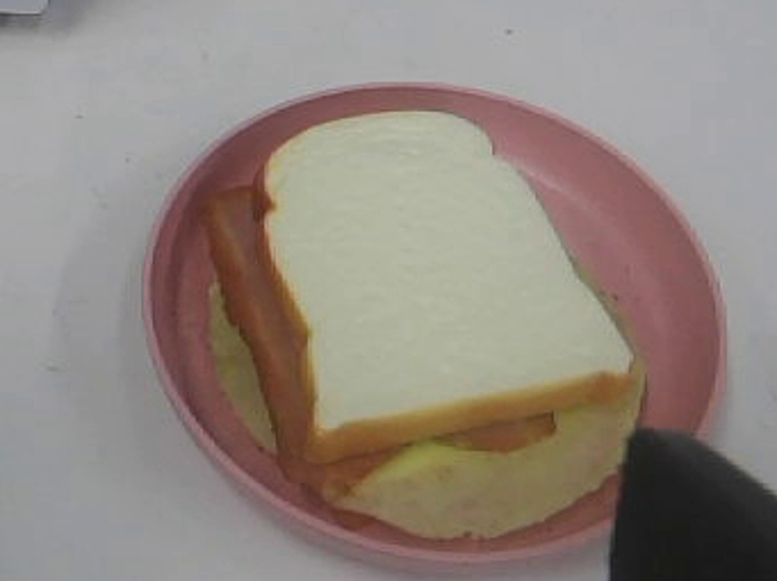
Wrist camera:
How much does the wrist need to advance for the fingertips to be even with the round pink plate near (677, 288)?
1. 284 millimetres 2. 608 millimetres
1

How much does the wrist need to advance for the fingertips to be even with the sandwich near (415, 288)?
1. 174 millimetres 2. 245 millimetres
2

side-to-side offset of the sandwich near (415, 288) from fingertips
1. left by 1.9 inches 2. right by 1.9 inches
2

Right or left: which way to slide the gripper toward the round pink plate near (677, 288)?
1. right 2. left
1

